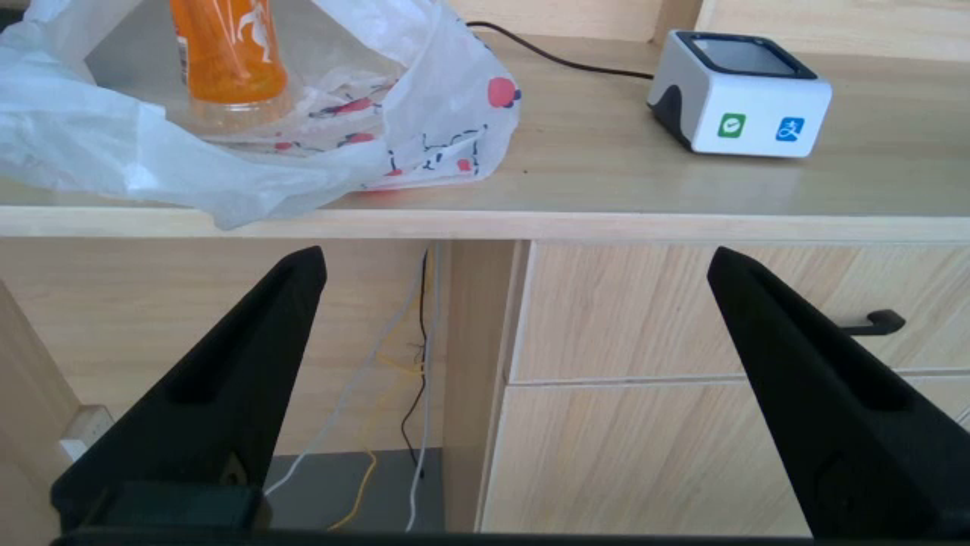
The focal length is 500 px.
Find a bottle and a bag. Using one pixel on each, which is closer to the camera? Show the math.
Bottle: pixel (234, 70), depth ≈ 32.8 cm
Bag: pixel (402, 120), depth ≈ 27.4 cm
Depths: 27.4 < 32.8
Answer: bag
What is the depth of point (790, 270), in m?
0.340
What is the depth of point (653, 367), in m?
0.397
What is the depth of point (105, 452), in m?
0.069
